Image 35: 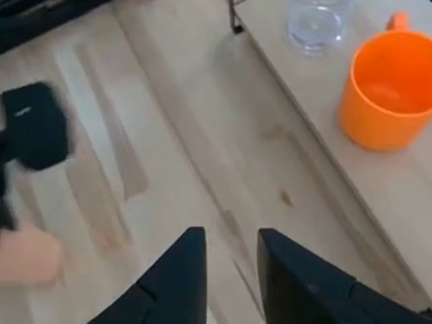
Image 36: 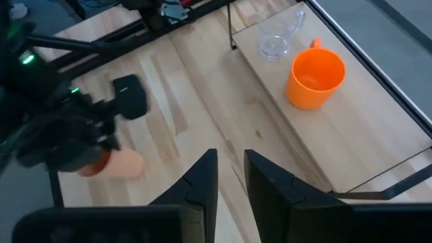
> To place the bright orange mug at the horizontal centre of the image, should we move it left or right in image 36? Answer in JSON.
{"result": "left"}
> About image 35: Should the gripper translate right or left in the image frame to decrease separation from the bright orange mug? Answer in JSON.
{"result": "right"}
